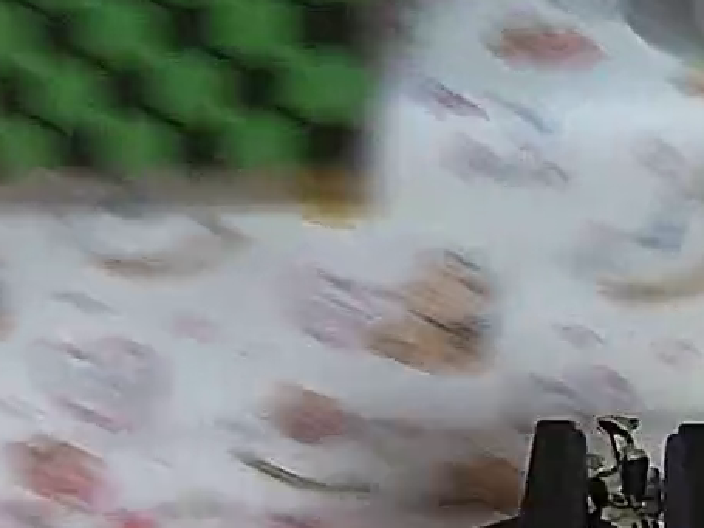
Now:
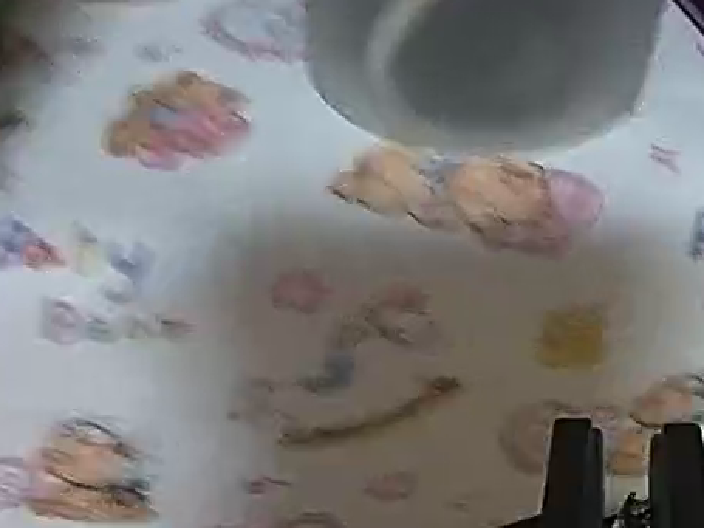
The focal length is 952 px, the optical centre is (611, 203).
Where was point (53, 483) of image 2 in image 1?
[405, 318]
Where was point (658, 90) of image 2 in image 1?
out of view
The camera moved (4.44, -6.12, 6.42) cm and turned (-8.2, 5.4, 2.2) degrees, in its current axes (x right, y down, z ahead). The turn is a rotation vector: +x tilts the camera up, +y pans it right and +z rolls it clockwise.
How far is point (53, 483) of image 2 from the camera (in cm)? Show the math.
Same point in image 1: (405, 318)
Lens distortion: too large to triangulate
Estimated depth ≈ 17.2 cm
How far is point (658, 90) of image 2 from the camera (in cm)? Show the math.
Same point in image 1: out of view, so can't triangulate
Estimated depth ≈ 21.5 cm
